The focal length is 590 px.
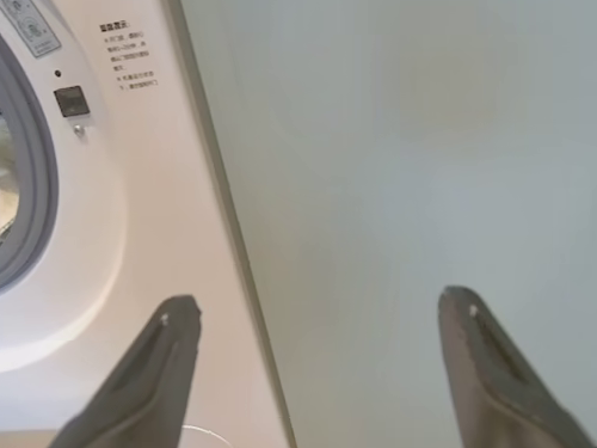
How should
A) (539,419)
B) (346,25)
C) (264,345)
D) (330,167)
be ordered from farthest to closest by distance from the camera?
(264,345) > (330,167) > (346,25) > (539,419)

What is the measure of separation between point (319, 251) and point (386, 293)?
0.221ft

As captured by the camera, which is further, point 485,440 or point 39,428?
point 39,428

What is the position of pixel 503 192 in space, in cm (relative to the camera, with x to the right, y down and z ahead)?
(15.0, -2.2, 42.1)

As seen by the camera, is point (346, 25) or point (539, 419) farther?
point (346, 25)

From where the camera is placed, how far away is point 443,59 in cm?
37.8

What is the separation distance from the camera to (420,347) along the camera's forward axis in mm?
499

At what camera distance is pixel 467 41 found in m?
0.371

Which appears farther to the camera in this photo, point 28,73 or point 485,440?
point 28,73

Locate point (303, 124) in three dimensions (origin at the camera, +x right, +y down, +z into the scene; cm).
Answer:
(0.3, -6.9, 41.1)

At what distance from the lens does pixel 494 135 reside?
40.0 centimetres

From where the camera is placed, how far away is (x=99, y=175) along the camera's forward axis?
0.467m

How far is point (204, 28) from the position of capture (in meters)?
0.385

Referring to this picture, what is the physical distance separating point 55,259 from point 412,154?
12.81 inches

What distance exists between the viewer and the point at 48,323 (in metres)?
0.553

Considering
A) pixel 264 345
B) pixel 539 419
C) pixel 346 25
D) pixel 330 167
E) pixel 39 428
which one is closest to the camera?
pixel 539 419

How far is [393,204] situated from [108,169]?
225 mm

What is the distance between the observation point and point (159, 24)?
38.5 centimetres

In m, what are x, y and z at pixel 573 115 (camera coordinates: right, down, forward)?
(0.187, -0.074, 0.388)

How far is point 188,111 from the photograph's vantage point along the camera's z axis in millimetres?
414

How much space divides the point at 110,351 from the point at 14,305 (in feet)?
0.338

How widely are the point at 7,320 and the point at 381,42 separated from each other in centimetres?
43.7

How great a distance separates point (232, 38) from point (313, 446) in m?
0.398
